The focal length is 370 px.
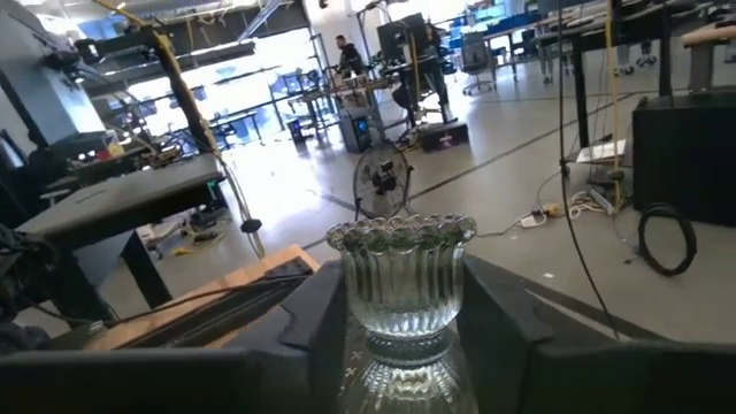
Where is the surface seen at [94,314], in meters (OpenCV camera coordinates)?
(-0.564, 0.221, 0.771)

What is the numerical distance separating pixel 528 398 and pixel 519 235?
85.16 inches

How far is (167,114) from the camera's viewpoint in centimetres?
430.7

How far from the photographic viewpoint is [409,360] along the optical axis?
0.093 m

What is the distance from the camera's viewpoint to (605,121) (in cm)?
300.3

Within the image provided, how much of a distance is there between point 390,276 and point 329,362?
0.086 ft

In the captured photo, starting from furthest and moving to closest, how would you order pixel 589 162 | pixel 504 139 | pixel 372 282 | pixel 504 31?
pixel 504 31 > pixel 504 139 > pixel 589 162 > pixel 372 282

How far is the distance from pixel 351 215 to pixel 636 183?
1.842 meters

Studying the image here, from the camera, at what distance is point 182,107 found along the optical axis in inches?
46.03

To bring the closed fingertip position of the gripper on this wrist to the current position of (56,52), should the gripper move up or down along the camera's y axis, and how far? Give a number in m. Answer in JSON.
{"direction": "up", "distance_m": 0.406}

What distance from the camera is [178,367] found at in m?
0.035

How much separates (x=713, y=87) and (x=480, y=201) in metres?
1.298

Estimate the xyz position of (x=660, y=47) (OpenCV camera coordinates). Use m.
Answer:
(1.601, -0.871, 1.996)

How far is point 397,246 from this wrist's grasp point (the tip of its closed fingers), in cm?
2.0

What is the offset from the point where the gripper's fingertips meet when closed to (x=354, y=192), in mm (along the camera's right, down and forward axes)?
(-80, -130, 2449)

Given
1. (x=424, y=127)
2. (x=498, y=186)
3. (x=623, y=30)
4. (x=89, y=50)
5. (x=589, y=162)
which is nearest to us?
(x=89, y=50)

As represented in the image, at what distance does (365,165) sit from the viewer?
2.563 metres

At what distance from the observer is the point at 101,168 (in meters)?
3.171

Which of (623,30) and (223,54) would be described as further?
(223,54)

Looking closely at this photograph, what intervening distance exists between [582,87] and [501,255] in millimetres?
1425

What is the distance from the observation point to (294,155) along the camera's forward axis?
5334 mm

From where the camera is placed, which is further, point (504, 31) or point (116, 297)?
point (504, 31)

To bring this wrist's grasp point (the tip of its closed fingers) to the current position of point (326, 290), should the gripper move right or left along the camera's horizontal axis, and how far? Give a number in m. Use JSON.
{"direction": "left", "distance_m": 0.019}

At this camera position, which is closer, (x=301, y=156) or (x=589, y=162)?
(x=589, y=162)

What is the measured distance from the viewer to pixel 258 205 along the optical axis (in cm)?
385.4

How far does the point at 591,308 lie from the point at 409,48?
3205 millimetres

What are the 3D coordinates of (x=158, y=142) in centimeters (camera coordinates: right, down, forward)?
(-200.8, -64.9, 360.0)
